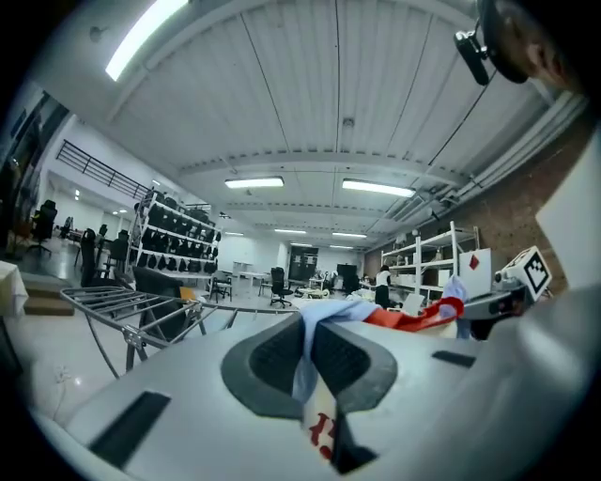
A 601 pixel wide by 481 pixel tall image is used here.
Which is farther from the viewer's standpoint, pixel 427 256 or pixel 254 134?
pixel 427 256

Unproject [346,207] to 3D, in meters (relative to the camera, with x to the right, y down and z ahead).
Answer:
(1.197, -0.982, 3.782)

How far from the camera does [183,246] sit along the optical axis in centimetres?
250.8

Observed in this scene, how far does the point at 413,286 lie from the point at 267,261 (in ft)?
15.264

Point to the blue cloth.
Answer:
(304, 351)

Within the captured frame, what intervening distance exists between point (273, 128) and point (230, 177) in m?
1.717

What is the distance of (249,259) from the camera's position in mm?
5263

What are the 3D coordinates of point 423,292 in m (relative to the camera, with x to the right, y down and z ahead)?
(2.515, 1.058, 2.343)

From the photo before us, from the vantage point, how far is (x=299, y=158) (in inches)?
79.19

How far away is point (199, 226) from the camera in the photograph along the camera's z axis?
2.893 metres

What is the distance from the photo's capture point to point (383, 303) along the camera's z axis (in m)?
2.846

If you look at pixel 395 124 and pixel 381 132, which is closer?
pixel 395 124

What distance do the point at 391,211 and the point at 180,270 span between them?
5.303 m

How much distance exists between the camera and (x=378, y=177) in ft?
7.589

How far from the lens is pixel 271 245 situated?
5.389 meters

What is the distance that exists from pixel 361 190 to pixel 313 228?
103.56 inches

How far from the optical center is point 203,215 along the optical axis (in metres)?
3.121

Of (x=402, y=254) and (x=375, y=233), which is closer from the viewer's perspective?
(x=402, y=254)
